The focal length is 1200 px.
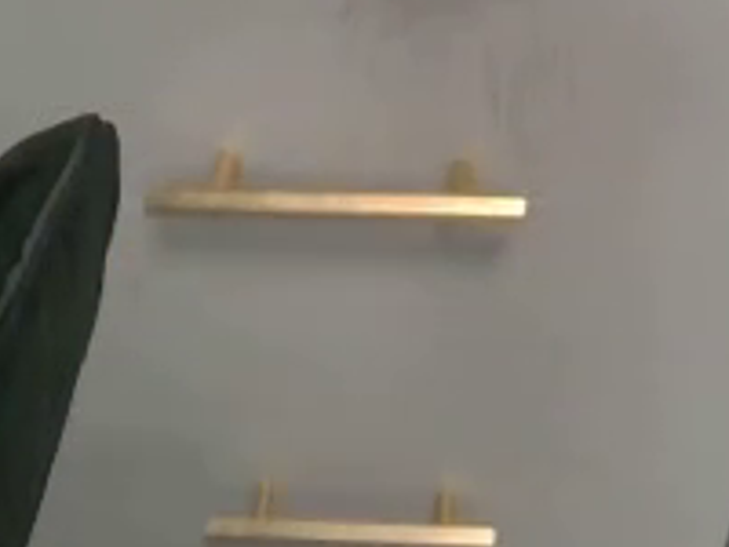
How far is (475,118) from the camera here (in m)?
0.48

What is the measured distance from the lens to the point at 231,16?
455 millimetres

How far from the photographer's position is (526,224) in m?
0.53

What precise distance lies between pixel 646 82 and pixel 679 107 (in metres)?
0.02

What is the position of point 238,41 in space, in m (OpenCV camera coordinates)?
(-0.048, -0.091, 0.464)

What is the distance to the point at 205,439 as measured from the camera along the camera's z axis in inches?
25.87

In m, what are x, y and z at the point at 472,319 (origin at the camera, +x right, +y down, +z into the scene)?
(0.054, 0.021, 0.575)

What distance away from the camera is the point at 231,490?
69.2 centimetres

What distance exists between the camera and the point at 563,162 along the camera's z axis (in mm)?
499

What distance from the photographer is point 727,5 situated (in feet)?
1.43

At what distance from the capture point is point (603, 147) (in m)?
0.49

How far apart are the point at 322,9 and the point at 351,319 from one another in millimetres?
177

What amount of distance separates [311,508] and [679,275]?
27.1 centimetres

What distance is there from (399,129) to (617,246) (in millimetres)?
119

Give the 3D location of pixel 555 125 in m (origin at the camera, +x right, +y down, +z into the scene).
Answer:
(0.081, -0.062, 0.486)

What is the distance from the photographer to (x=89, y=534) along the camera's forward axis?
0.73 m

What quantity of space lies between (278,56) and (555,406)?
0.839 feet

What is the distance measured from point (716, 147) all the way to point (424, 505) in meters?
0.30
